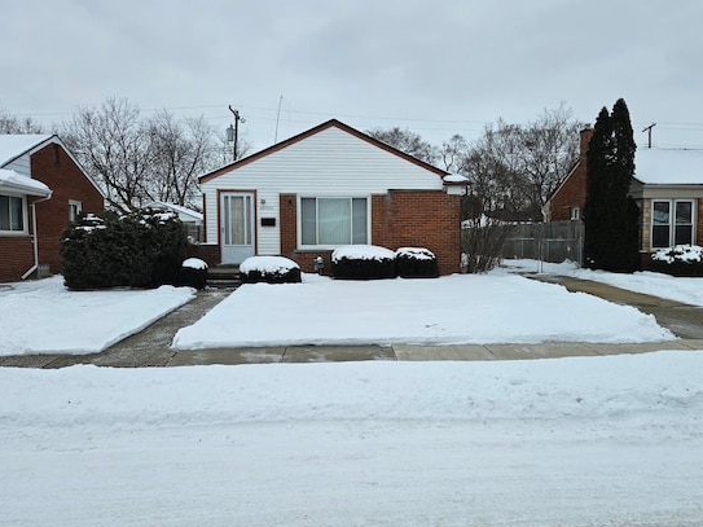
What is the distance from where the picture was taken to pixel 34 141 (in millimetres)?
18191

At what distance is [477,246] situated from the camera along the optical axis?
55.0 ft

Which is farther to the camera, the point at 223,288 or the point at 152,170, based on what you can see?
the point at 152,170

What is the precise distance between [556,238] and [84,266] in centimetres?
1728

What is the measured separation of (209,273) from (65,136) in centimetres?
2559

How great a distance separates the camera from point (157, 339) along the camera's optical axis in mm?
7633

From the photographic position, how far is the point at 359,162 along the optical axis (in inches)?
618

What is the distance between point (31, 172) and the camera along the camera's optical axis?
17746mm

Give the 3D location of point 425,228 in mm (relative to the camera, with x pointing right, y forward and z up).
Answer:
(2266, 15690, 1070)

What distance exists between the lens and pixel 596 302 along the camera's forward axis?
9.37 meters

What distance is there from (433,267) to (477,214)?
3.58 m

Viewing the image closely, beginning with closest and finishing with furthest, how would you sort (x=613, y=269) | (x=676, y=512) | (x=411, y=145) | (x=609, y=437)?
(x=676, y=512) → (x=609, y=437) → (x=613, y=269) → (x=411, y=145)

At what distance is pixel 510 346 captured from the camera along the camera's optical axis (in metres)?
6.88

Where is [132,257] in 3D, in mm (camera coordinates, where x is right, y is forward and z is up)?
(-5207, 12493, 156)

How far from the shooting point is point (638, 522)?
2.89 metres

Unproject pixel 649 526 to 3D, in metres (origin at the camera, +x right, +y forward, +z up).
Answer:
(1.68, 2.85, -1.48)

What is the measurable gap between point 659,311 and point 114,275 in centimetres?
1193

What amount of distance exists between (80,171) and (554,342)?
20.3 metres

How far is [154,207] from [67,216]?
882 cm

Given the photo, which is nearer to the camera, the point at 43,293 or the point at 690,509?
the point at 690,509

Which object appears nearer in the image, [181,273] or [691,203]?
[181,273]

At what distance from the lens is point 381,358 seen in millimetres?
6353

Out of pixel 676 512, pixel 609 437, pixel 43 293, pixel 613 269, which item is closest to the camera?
pixel 676 512
